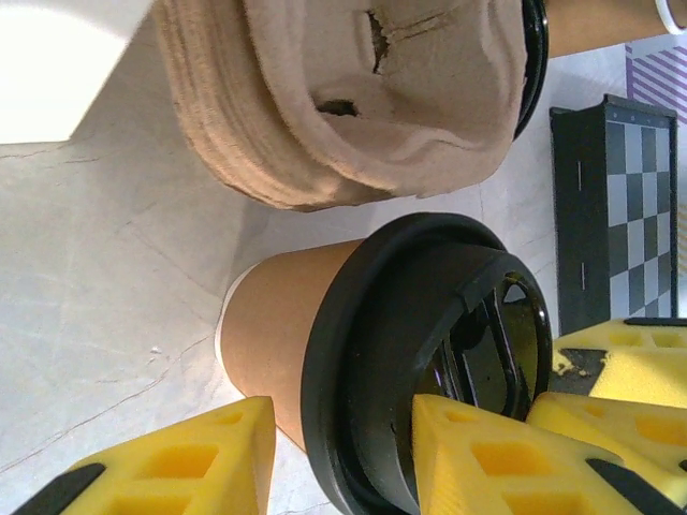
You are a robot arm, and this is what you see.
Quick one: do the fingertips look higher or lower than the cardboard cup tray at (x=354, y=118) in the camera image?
lower
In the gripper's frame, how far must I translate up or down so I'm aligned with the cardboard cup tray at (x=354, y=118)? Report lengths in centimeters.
up: 5 cm
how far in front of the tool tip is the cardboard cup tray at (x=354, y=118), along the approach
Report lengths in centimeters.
7 cm
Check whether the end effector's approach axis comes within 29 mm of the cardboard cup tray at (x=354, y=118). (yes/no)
no
